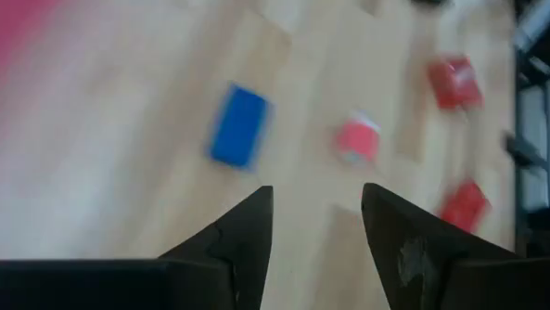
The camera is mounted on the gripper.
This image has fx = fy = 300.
Relative to the gripper, the red block at pixel (452, 74) is on the right.
Relative to the gripper, the blue block at pixel (235, 142) is on the left.
Viewed through the wrist-mounted camera, the red block at pixel (452, 74) is displaced vertically from the gripper's boresight by 15 mm up.
